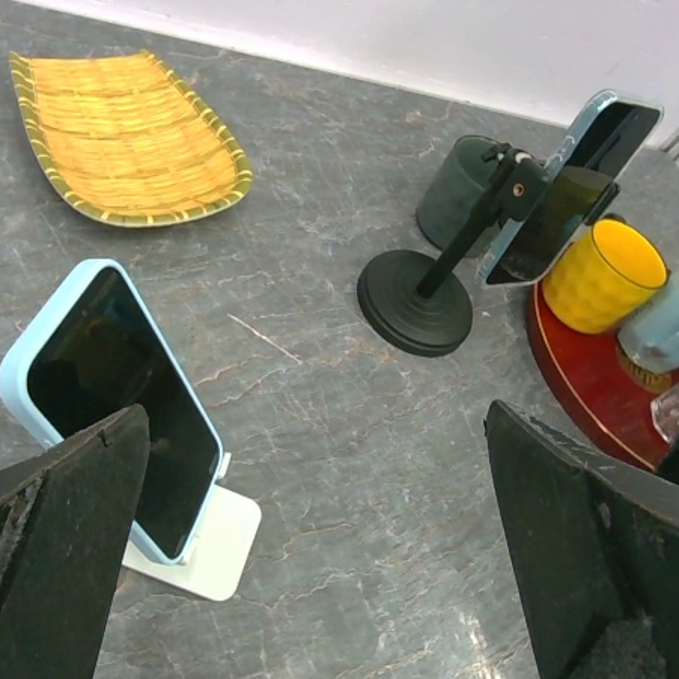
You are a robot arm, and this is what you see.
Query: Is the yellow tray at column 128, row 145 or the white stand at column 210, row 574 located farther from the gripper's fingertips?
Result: the yellow tray
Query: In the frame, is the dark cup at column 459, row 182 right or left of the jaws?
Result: right
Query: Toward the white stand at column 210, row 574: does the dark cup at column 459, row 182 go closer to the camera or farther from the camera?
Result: closer
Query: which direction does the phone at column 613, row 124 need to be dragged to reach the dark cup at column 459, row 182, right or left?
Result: left
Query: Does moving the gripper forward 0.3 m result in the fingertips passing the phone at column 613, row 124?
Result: yes
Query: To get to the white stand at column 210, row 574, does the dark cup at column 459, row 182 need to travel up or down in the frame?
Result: down
